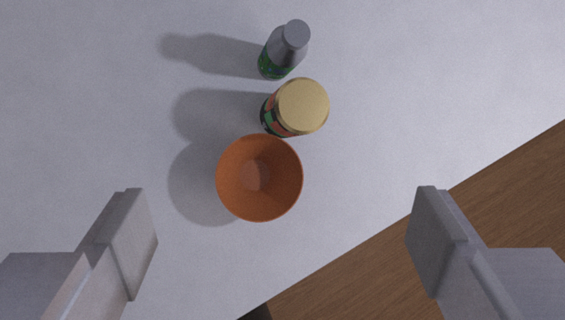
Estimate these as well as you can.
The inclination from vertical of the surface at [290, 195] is 28°.
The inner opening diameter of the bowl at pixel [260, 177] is 112 mm.
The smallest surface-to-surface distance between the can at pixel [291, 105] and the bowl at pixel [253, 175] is 4 mm.
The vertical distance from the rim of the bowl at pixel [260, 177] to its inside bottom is 57 mm.
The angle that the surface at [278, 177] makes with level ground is 57°.
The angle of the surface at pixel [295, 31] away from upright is 90°.
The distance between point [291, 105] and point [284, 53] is 61 mm.
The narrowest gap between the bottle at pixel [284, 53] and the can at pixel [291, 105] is 19 mm.
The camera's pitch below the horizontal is 78°.
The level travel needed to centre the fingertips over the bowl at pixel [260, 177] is 42 mm.
